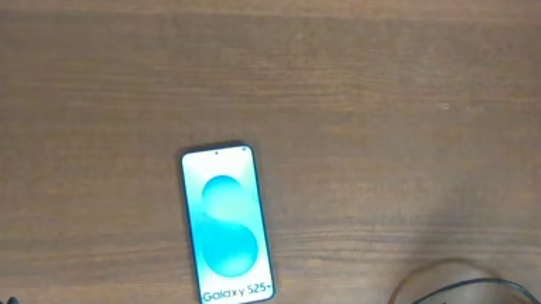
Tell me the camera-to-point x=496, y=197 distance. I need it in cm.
53.0 centimeters
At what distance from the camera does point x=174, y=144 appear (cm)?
46.9 centimeters
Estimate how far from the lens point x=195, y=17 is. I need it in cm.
49.4 centimeters
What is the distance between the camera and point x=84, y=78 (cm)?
46.1 centimeters
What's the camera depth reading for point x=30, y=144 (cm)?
44.1 centimeters
